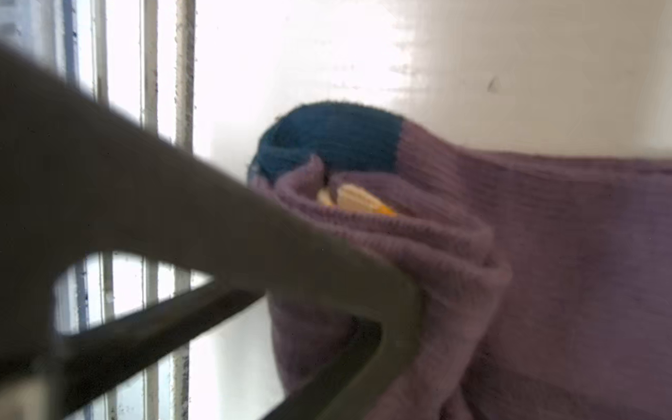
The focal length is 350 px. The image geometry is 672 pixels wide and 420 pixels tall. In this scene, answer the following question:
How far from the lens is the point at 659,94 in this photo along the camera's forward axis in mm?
71

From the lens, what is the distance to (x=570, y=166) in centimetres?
7.9

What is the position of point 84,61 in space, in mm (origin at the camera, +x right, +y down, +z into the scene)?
(-104, -57, 151)

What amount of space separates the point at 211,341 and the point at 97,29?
0.125 meters

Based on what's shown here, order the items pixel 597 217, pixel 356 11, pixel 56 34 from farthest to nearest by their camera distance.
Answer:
pixel 56 34 → pixel 356 11 → pixel 597 217

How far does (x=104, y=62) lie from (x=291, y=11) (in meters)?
0.089

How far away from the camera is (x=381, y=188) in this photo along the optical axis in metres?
0.090

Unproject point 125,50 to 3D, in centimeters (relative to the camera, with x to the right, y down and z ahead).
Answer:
(-8.1, -5.7, 14.0)

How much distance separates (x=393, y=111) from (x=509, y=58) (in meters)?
0.030

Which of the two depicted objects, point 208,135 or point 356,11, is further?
point 208,135

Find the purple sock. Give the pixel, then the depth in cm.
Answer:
(590, 301), 8.0 cm

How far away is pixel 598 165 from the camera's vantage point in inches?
3.01

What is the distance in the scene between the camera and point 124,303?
0.158m

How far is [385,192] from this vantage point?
0.293 ft

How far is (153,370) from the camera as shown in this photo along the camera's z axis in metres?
0.156

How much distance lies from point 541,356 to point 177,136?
0.439ft

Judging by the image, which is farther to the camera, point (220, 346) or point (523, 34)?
point (220, 346)

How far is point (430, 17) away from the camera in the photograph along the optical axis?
3.54 inches
